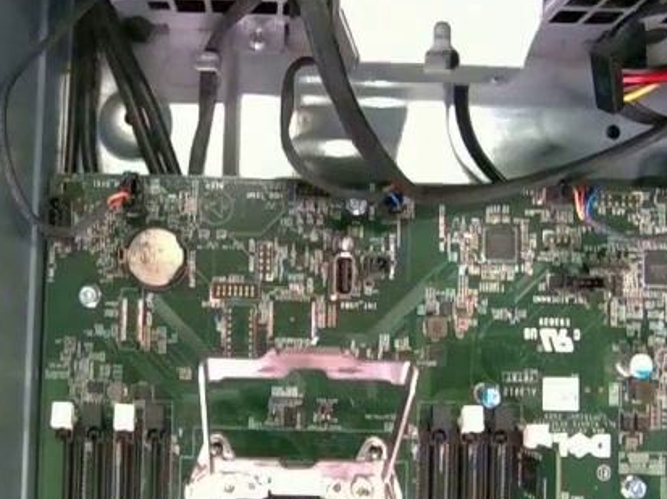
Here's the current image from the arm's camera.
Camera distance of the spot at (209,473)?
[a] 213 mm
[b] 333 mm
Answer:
[a] 213 mm
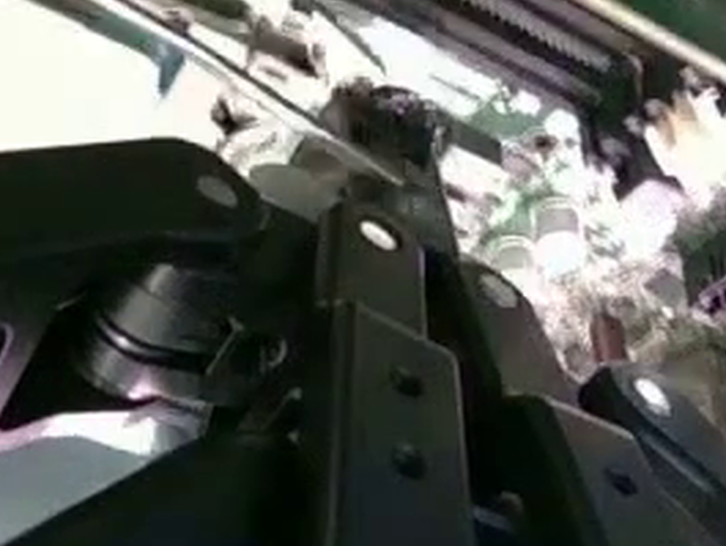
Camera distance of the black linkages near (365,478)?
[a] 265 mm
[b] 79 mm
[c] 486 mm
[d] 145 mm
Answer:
[b] 79 mm
